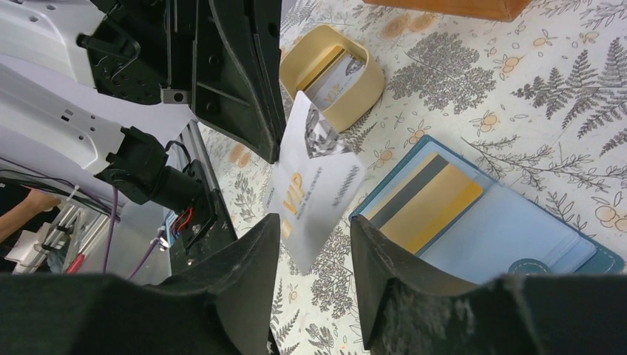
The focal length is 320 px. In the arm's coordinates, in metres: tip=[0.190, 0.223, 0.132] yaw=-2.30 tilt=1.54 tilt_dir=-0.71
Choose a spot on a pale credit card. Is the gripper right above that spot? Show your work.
Pale credit card: at (319, 171)
Spot straight below the gripper: (314, 220)
Gap right in the image ≈ 0.014 m
Gap up in the image ≈ 0.013 m
Image right, in the arm's axes = (cos(yaw), sin(yaw)) = (cos(-2.30), sin(-2.30)) = (-0.666, -0.746)
Image up, in the arm's axes = (-sin(yaw), cos(yaw)) = (0.746, -0.666)
Move = gap right · image right + gap up · image up = 0.014 · (-0.666, -0.746) + 0.013 · (0.746, -0.666) = (0.000, -0.019) m
Target = tip + move = (0.190, 0.223) + (0.000, -0.019) = (0.190, 0.204) m
Distance to move = √(0.000² + (-0.019)²) = 0.019 m
Lined up (within 0.02 m)? 0.019 < 0.02, so yes
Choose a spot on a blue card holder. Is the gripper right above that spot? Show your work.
Blue card holder: at (575, 254)
Spot straight below the gripper: (314, 220)
Gap right in the image ≈ 0.088 m
Gap up in the image ≈ -0.001 m
Image right, in the arm's axes = (cos(yaw), sin(yaw)) = (cos(-2.30), sin(-2.30)) = (-0.666, -0.746)
Image up, in the arm's axes = (-sin(yaw), cos(yaw)) = (0.746, -0.666)
Move = gap right · image right + gap up · image up = 0.088 · (-0.666, -0.746) + (-0.001) · (0.746, -0.666) = (-0.059, -0.065) m
Target = tip + move = (0.190, 0.223) + (-0.059, -0.065) = (0.131, 0.158) m
Distance to move = √((-0.059)² + (-0.065)²) = 0.088 m
Lined up (within 0.02 m)? 0.088 ≥ 0.02, so no
